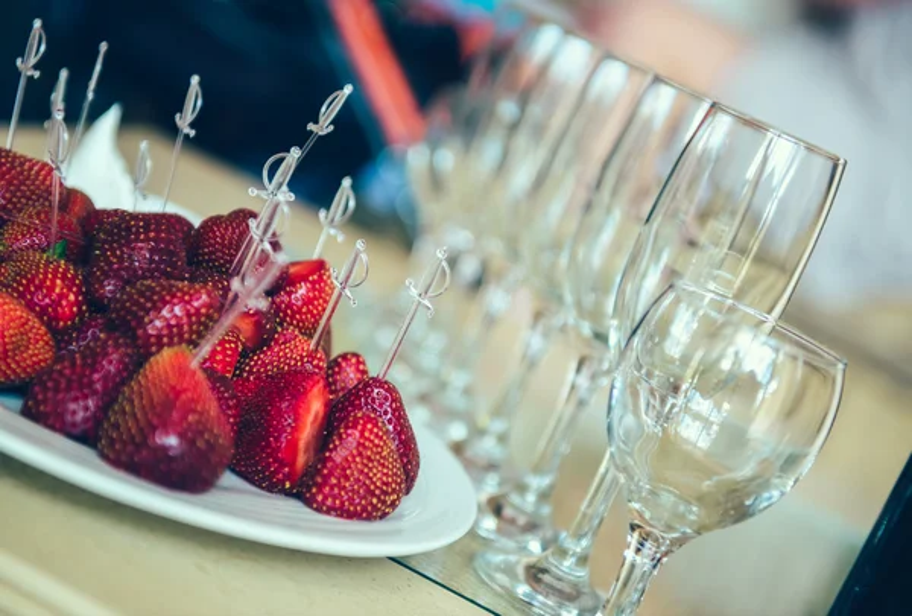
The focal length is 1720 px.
Input: Check whether the distance from the camera to the silver skewer seen at column 184, row 130 exceeds 0.4 meters.
Output: Yes
Input: Camera-to-metal cocktail pick seen at column 58, row 168 range? Report lengths in metres. Just the number.
Output: 0.578
Input: whats closer to the camera the clear glassware seen at column 582, row 279 or the red strawberry seen at column 167, row 426
Output: red strawberry
Input: I'm wondering how far the red strawberry seen at column 167, row 426 is from the empty wine glass seen at column 709, row 423. Report lengths in metres. Just the number.
Output: 0.172
Input: What's the z-distance of the glass rim seen at column 775, row 326 from the camera? Report lengths in metres. Just the number.
Output: 0.571
Input: How far is the empty wine glass seen at column 709, row 423 from where the picture was taken? Report lengths in metres. Just the number.
Output: 0.554
